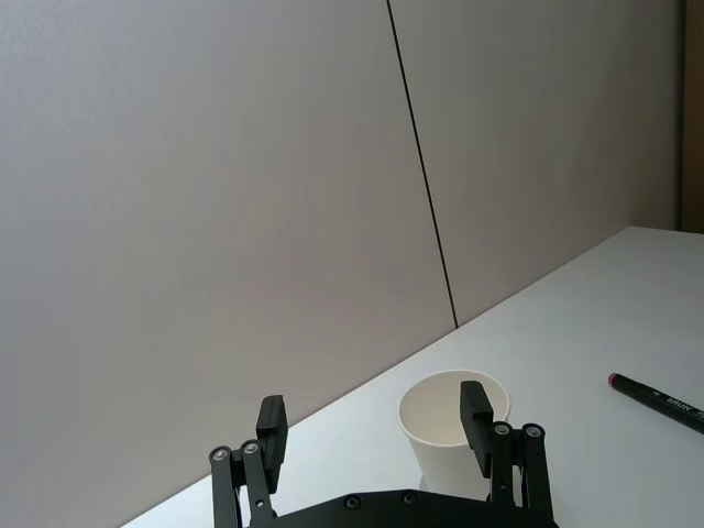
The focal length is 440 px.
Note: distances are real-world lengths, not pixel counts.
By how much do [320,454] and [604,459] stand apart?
26.8 centimetres

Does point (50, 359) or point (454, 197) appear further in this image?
point (454, 197)

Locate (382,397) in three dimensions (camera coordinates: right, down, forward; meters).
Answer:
(0.034, 0.168, 0.518)

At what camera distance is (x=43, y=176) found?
361mm

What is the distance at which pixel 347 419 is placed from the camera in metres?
0.50

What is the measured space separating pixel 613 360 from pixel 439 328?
0.690ft

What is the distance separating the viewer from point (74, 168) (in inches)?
14.57

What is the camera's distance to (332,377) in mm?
534

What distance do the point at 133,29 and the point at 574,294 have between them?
621 millimetres

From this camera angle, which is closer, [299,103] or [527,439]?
[527,439]

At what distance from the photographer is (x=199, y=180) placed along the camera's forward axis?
1.379 feet

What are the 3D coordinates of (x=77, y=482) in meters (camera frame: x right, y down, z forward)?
(-0.268, 0.218, 0.417)

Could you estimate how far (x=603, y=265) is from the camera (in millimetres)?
675

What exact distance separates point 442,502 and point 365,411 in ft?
1.28

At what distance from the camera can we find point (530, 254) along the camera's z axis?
662 mm

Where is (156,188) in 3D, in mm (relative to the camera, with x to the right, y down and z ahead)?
(-184, -64, 404)

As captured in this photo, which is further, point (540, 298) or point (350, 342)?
point (540, 298)

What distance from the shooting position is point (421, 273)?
57.0cm

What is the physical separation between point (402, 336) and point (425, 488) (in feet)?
0.70

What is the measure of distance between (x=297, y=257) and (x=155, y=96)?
0.21 meters

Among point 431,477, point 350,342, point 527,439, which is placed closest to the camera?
point 527,439

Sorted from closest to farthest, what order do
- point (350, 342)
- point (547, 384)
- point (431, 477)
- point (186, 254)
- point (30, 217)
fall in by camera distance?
point (431, 477), point (30, 217), point (186, 254), point (547, 384), point (350, 342)

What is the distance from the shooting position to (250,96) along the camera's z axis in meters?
0.43
